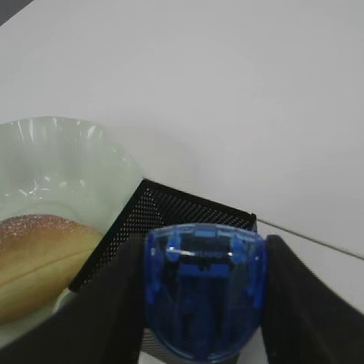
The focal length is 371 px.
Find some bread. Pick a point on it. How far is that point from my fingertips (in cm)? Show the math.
Where the fingertips would meet: pixel (200, 245), depth ≈ 12.1 cm
Bread: pixel (17, 261), depth ≈ 25.7 cm
Ahead = object depth - fingertip depth = 25.7 - 12.1 = 13.6 cm
Right of the fingertips ≈ -12.7 cm
Down from the fingertips ≈ 3.9 cm
Distance = √(ahead² + right² + down²) = √(13.6² + (-12.7)² + 3.9²) = 19.0 cm
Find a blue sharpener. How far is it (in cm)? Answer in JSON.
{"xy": [205, 291], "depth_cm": 10.5}
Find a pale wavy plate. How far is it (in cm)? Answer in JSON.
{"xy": [45, 151], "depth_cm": 36.0}
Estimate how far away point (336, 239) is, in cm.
29.2
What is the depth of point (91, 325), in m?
0.071
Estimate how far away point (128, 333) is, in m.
0.088
